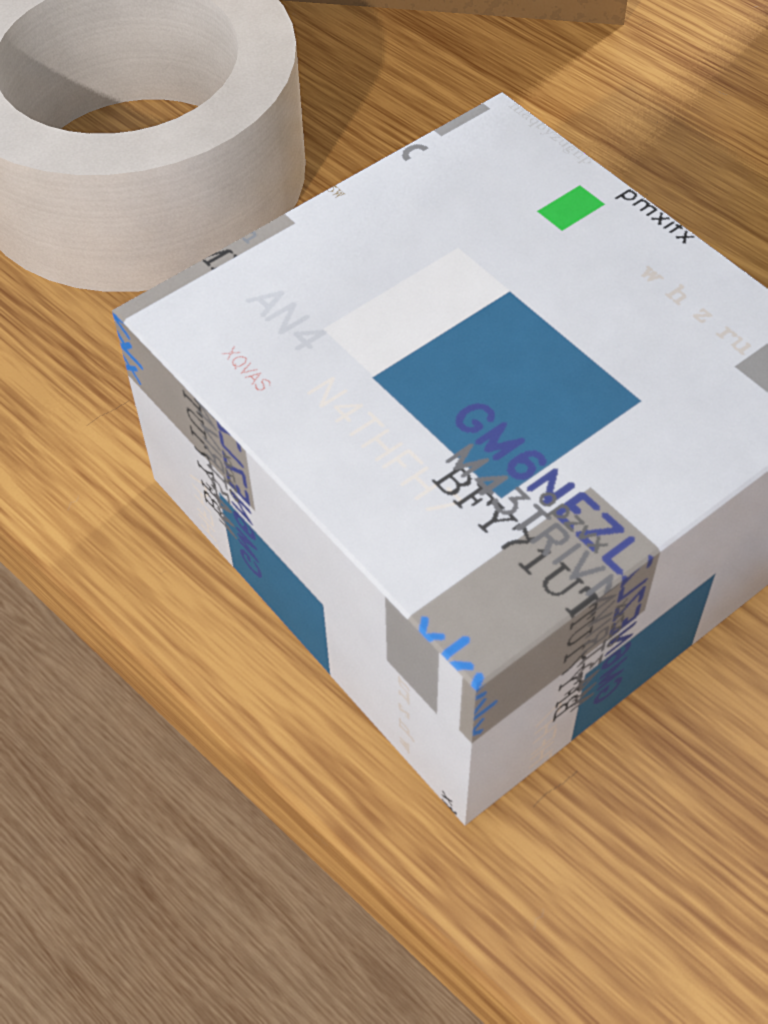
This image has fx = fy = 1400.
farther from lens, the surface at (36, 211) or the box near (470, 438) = surface at (36, 211)
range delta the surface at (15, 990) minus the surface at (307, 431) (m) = 0.918
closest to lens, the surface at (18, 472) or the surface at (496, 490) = surface at (496, 490)
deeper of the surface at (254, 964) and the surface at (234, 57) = surface at (254, 964)
